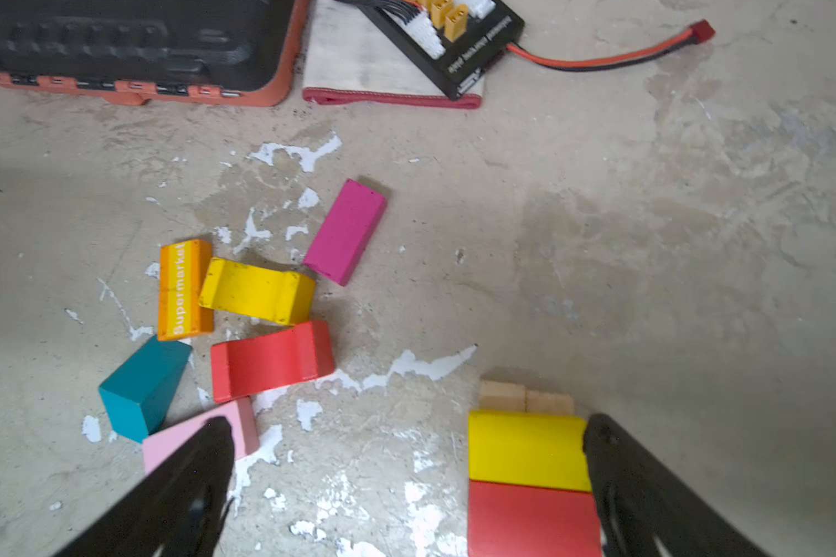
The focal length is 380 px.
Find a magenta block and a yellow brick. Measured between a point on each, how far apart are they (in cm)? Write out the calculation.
Magenta block: pixel (341, 237), depth ≈ 23.8 cm
Yellow brick: pixel (186, 320), depth ≈ 23.5 cm
Gap in the image plane ≈ 10.9 cm
Depth gap = 23.8 - 23.5 = 0.3 cm
Total distance = √(gap in the image plane² + depth gap²) = √(10.9² + 0.3²) = 10.9 cm
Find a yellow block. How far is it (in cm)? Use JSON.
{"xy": [526, 450], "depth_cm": 17.9}
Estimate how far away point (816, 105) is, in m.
0.241
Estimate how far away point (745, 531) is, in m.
0.187
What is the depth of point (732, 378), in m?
0.206
